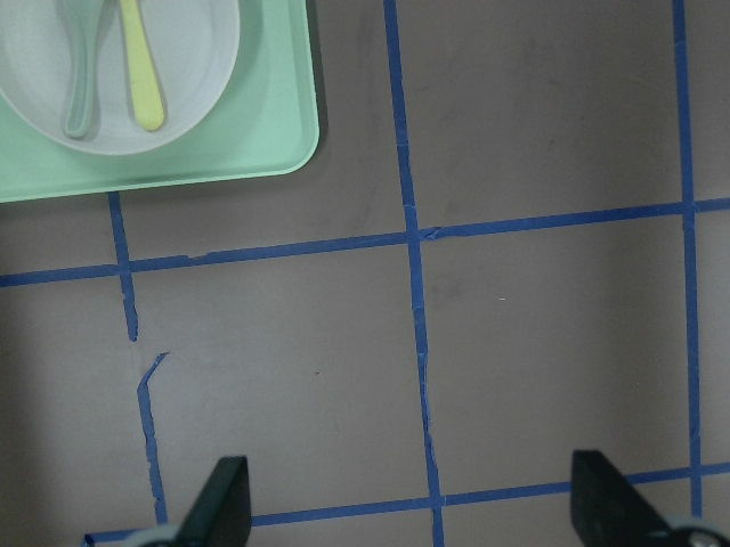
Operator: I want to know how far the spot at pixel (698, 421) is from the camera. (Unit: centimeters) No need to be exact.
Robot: 47 cm
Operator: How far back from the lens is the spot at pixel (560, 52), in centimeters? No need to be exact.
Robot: 43 cm
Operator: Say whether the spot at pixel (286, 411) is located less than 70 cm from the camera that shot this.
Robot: Yes
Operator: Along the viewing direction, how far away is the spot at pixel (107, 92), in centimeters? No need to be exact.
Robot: 43 cm
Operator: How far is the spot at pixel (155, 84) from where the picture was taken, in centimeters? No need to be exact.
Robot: 42 cm
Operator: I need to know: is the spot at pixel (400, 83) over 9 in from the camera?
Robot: Yes
